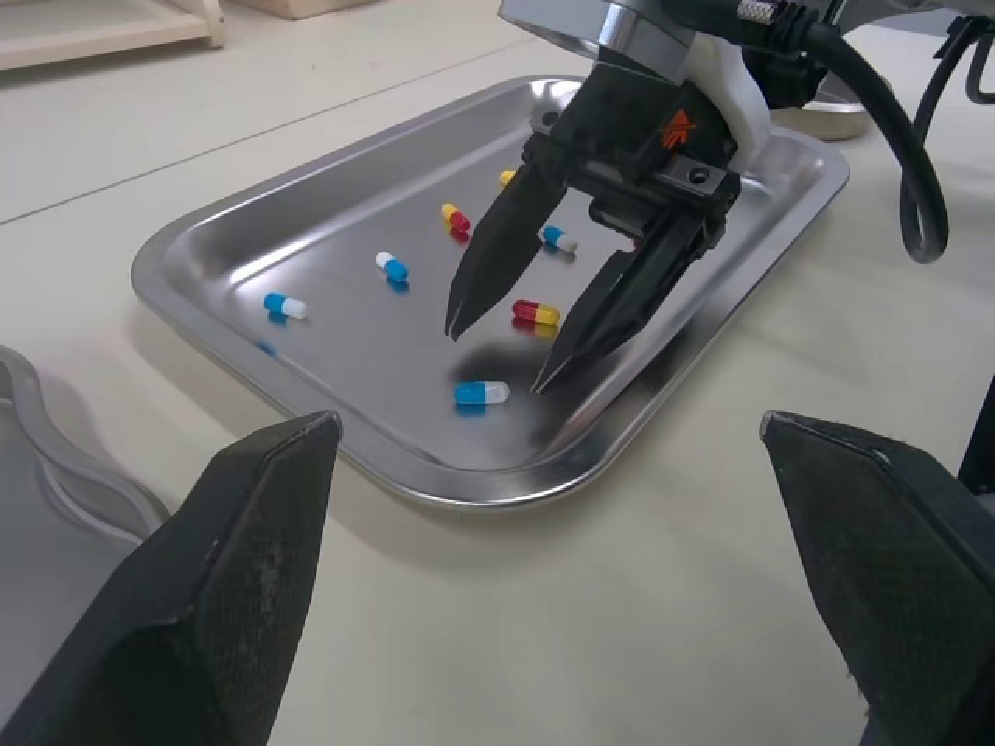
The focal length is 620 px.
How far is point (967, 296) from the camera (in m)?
0.271
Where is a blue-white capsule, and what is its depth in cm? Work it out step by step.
Location: (482, 392)
Edges: (454, 393), (509, 393)
Size in the image = 509 - 454 = 55 px
Real size ≈ 1.9 cm
Distance = focal length × real size / size in the image = 620 × 1.9 / 55 = 21.4 cm
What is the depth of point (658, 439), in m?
0.204
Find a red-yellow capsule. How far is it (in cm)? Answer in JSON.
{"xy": [526, 310], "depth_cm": 24.4}
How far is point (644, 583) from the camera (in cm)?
16.6
